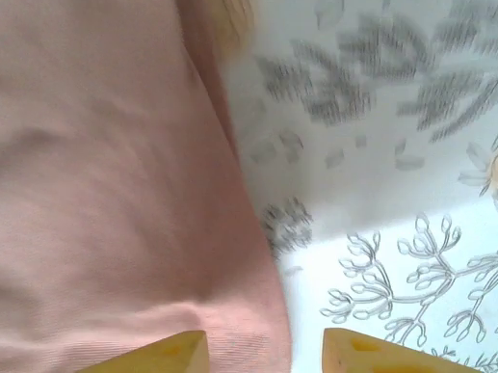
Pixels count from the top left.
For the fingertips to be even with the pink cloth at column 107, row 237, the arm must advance 0.029 meters.
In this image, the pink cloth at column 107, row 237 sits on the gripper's left.
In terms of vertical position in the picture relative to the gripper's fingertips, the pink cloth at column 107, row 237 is further up.
